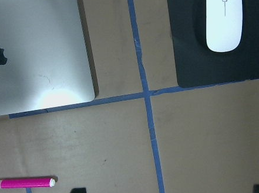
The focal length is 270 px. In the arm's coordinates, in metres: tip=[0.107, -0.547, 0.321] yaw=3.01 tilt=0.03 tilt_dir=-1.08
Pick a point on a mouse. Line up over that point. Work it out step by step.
Mouse: pixel (223, 16)
Spot straight below the gripper: (159, 111)
Error right in the picture ≈ 0.106 m
Error up in the picture ≈ 0.156 m
Picture right, in the arm's axes = (cos(yaw), sin(yaw)) = (cos(3.01), sin(3.01)) = (-0.991, 0.131)
Picture up, in the arm's axes = (-sin(yaw), cos(yaw)) = (-0.131, -0.991)
Move = error right × picture right + error up × picture up = 0.106 × (-0.991, 0.131) + 0.156 × (-0.131, -0.991) = (-0.125, -0.141) m
New position = tip + move = (0.107, -0.547) + (-0.125, -0.141) = (-0.018, -0.688) m
Distance to move = √((-0.125)² + (-0.141)²) = 0.188 m
Already lined up (within 0.02 m)? 0.188 ≥ 0.02, so no
